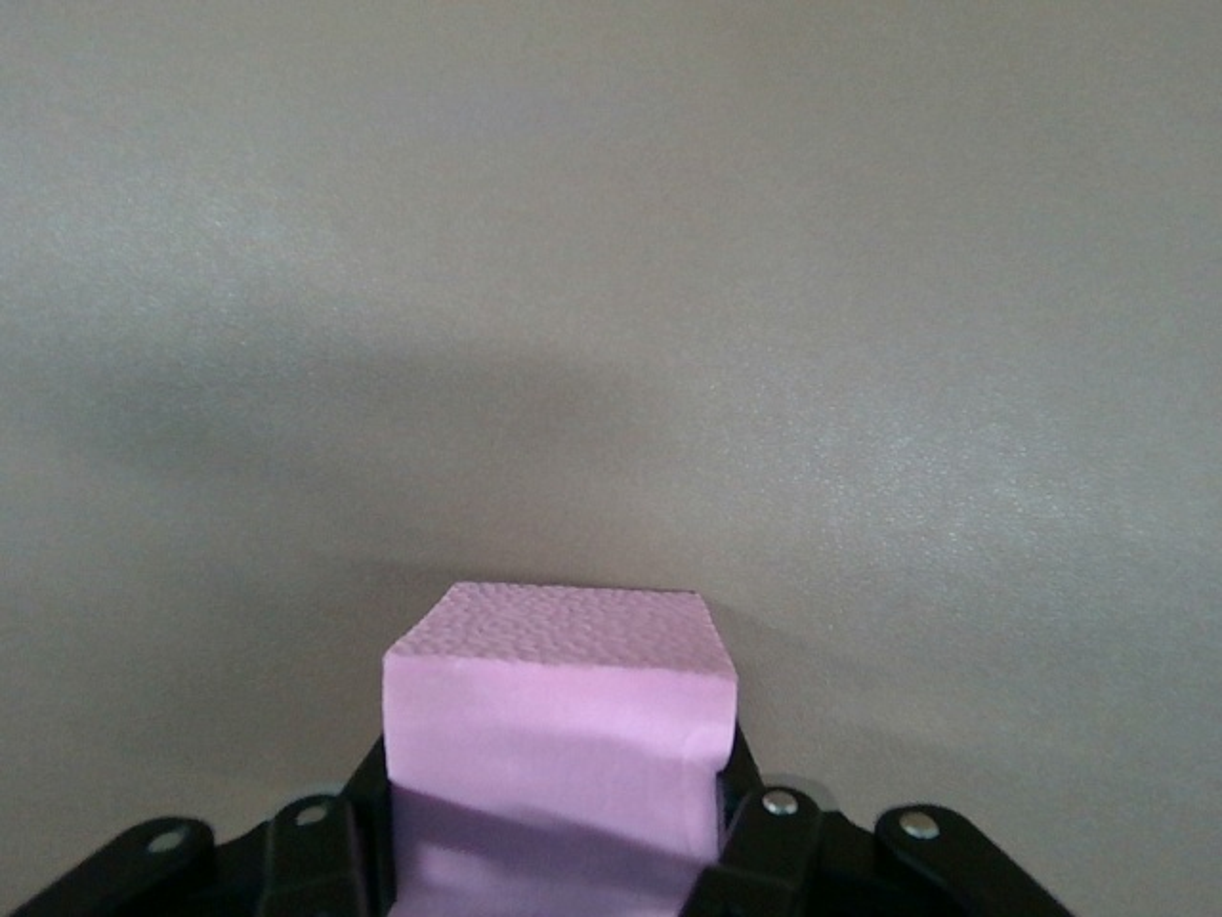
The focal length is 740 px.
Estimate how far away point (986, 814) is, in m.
0.181
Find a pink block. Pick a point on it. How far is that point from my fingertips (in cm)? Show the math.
Where the fingertips would meet: pixel (567, 730), depth ≈ 16.4 cm
Pink block: pixel (558, 717), depth ≈ 11.8 cm
Ahead = object depth - fingertip depth = 11.8 - 16.4 = -4.6 cm
Right of the fingertips ≈ 0.2 cm
Down from the fingertips ≈ -1.9 cm
Straight-line distance = sqrt(ahead^2 + right^2 + down^2) = sqrt((-4.6)^2 + 0.2^2 + (-1.9)^2) = 5.0 cm
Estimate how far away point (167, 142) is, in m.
0.176
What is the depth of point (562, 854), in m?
0.118
